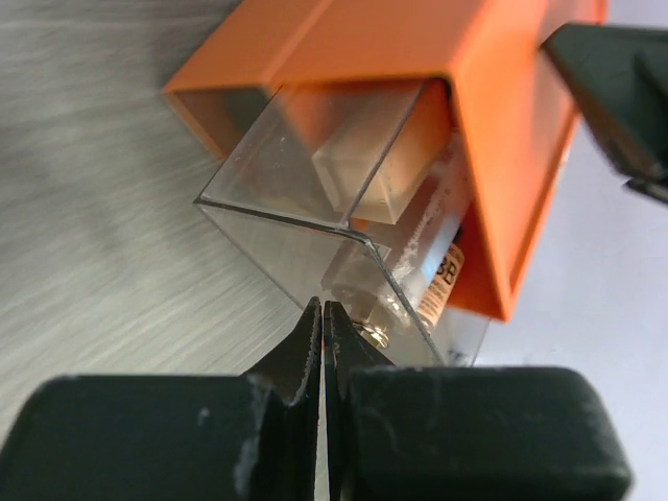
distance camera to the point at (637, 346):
0.55 meters
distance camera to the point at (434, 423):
0.03 meters
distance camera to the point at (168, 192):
0.21 meters
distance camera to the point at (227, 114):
0.19 meters
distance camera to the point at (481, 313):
0.23 meters
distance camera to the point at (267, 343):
0.29 meters
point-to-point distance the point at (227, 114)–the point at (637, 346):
0.62 meters
